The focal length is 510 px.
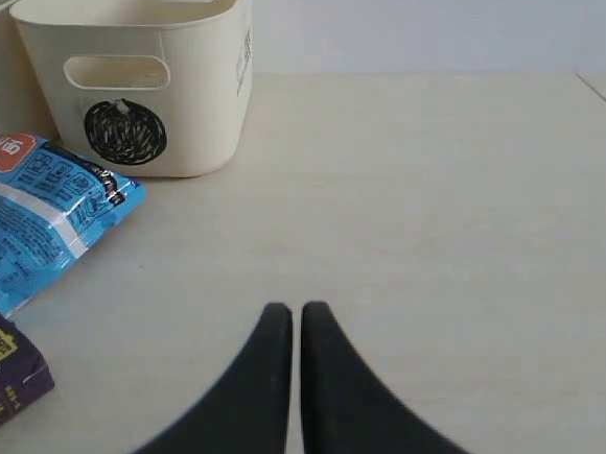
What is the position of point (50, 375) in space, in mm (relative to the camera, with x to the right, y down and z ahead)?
(-144, 84, 301)

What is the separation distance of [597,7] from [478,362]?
50.3 cm

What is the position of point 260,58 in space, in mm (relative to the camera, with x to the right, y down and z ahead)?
(-54, -214, 645)

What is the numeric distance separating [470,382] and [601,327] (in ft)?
0.333

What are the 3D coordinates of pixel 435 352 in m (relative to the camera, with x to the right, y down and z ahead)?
(0.081, 0.076, 0.321)

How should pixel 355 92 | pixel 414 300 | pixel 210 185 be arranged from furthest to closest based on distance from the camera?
1. pixel 355 92
2. pixel 210 185
3. pixel 414 300

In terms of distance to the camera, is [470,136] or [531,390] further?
[470,136]

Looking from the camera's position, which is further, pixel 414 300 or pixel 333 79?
pixel 333 79

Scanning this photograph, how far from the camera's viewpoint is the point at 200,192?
45.6 cm

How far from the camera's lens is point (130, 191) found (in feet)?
1.318

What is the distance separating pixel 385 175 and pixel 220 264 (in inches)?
7.10

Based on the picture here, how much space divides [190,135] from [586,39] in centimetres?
50.3

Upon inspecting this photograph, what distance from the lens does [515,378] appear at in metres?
0.307

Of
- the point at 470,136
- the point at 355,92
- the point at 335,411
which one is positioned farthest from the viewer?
the point at 355,92

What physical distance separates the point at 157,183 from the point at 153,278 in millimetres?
124

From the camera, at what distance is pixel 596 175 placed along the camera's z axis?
0.471 meters

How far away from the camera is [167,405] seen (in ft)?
0.971

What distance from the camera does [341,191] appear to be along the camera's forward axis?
0.456 m

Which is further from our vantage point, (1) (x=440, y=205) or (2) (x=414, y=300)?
(1) (x=440, y=205)

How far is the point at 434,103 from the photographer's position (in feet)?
1.931

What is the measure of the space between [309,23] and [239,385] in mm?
598

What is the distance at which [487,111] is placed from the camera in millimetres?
573

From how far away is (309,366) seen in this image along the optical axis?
92mm
